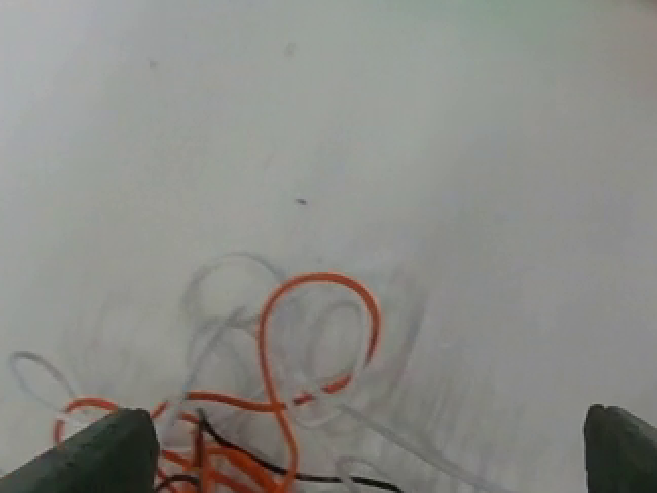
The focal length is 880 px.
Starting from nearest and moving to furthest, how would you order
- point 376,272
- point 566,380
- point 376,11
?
1. point 566,380
2. point 376,272
3. point 376,11

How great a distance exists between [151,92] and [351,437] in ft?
0.393

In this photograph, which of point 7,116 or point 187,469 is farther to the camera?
point 7,116

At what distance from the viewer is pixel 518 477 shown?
0.197 meters

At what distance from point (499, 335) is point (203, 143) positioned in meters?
0.101

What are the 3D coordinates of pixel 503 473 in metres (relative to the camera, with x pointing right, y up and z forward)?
(0.041, -0.053, 0.198)

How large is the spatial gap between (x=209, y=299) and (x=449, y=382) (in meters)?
0.069

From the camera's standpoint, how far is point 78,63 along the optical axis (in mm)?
276

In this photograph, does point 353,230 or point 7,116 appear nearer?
point 353,230

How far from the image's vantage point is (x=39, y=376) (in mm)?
246

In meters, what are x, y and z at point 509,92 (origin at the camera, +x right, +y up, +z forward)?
(0.047, 0.039, 0.228)

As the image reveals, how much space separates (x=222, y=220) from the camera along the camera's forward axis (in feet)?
0.797

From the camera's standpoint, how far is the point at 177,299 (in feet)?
0.785

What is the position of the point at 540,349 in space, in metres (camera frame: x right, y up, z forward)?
(0.050, -0.025, 0.205)

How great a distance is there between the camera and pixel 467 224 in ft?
0.723

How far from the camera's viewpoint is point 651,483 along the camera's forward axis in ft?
0.359

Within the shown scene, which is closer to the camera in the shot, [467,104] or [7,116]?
[467,104]

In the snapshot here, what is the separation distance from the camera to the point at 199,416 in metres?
0.223

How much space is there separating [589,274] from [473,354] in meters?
0.033

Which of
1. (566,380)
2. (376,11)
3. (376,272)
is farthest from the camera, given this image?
(376,11)

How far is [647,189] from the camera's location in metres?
0.209

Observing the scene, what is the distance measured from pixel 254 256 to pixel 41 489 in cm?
13.6
